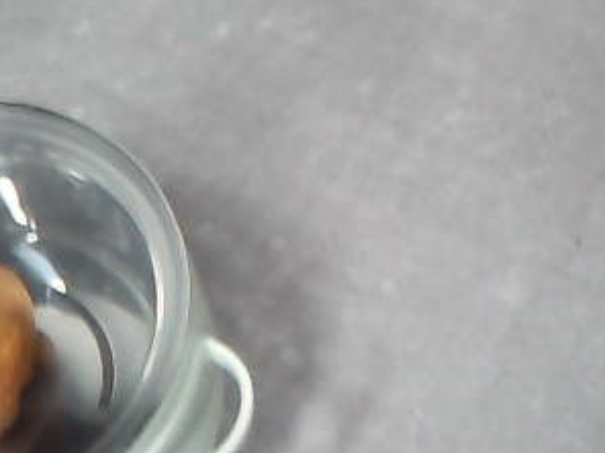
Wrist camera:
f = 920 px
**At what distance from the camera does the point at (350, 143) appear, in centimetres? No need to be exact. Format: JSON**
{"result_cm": 62}

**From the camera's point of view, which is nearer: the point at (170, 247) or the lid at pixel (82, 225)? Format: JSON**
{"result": "point at (170, 247)"}

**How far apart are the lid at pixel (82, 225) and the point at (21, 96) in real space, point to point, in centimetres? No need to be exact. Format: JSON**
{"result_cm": 21}

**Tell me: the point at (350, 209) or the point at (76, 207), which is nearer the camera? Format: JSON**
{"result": "point at (76, 207)"}

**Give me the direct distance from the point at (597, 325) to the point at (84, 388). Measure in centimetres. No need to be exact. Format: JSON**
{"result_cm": 30}

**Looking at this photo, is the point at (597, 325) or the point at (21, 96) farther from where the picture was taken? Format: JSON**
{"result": "point at (21, 96)"}

